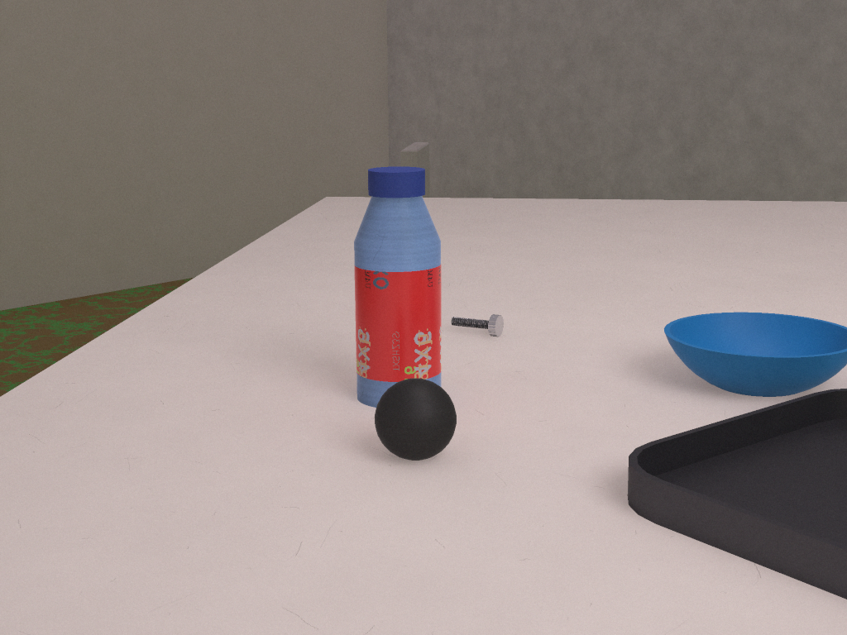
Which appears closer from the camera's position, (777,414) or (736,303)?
(777,414)

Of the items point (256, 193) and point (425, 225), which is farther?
point (256, 193)

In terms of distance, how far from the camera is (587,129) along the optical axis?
414.4cm

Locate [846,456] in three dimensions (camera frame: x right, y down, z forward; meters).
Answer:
(0.193, 0.064, 0.565)

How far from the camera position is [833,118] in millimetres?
3533

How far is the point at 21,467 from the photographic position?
1.865 ft

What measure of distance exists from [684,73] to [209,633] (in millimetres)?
3656

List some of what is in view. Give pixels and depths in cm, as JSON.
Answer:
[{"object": "bottle", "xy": [396, 285], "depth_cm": 63.7}, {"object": "bowl", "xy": [759, 341], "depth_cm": 72.9}]

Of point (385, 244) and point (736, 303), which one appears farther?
point (736, 303)

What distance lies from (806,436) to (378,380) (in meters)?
0.22

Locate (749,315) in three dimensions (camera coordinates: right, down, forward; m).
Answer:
(0.194, -0.001, 0.735)

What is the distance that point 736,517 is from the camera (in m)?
0.46

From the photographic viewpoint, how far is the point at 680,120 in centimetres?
388.7

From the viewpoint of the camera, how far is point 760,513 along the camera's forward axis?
50.0 centimetres

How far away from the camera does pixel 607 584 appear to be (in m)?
0.44

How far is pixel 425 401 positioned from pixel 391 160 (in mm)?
4324

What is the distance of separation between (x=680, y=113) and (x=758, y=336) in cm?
327.7

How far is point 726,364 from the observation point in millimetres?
648
